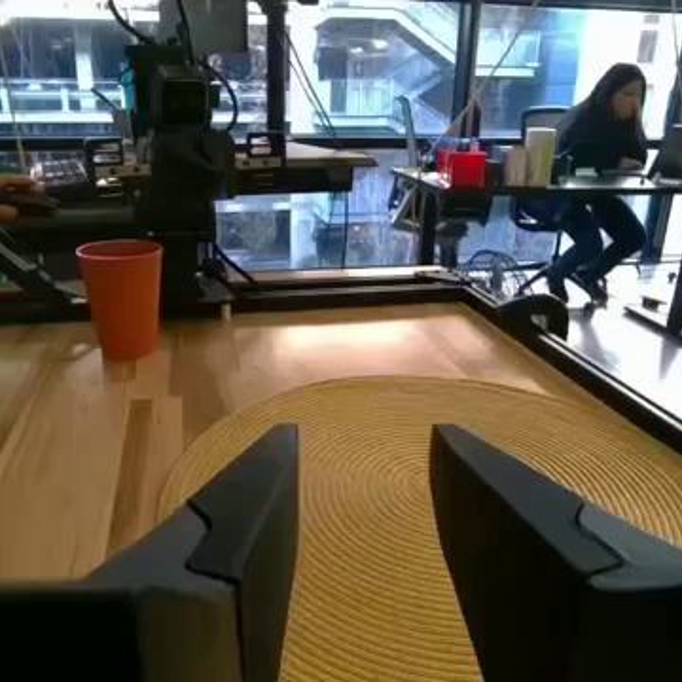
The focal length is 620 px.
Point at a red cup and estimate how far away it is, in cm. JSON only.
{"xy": [120, 264], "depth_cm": 56.9}
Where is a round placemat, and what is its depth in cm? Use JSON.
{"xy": [376, 628], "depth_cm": 29.5}
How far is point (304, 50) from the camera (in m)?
3.395
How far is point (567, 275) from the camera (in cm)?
346.8
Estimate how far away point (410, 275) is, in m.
0.860
